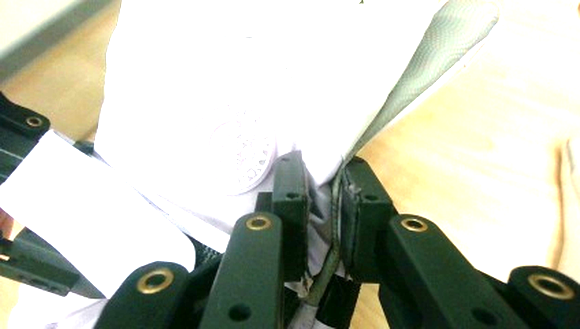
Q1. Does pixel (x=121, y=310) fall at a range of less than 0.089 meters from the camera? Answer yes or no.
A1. yes

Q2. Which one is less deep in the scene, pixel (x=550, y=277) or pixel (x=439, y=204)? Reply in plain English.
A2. Looking at pixel (x=550, y=277) and pixel (x=439, y=204), the camera sits closer to pixel (x=550, y=277).

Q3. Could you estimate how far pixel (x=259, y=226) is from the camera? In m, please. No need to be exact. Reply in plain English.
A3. Pixel (x=259, y=226) sits 0.07 meters from the camera.

